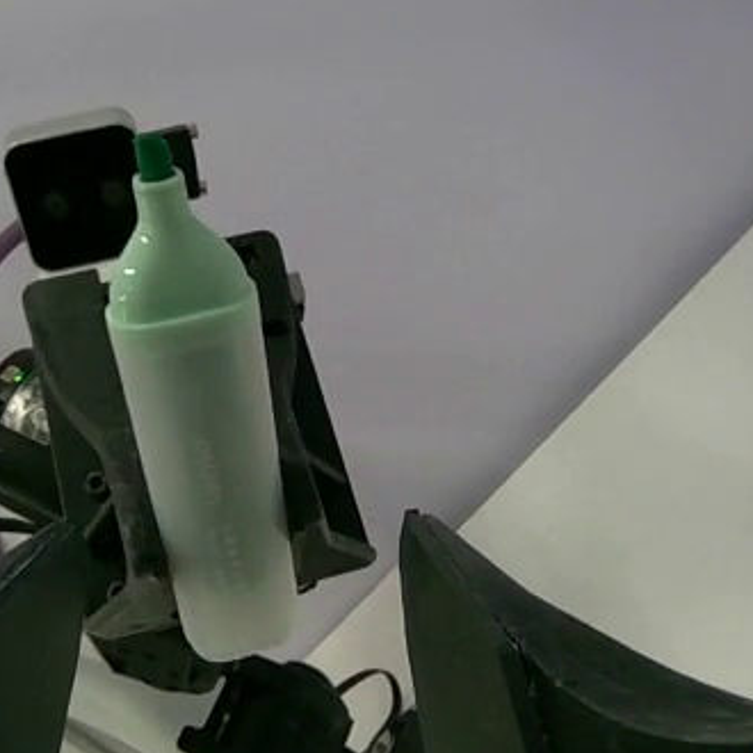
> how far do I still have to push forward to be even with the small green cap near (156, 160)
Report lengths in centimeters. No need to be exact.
Still 4 cm.
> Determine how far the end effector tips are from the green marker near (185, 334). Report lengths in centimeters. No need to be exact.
The gap is 3 cm.
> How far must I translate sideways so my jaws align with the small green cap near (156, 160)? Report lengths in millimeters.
Estimate: 13 mm to the left.
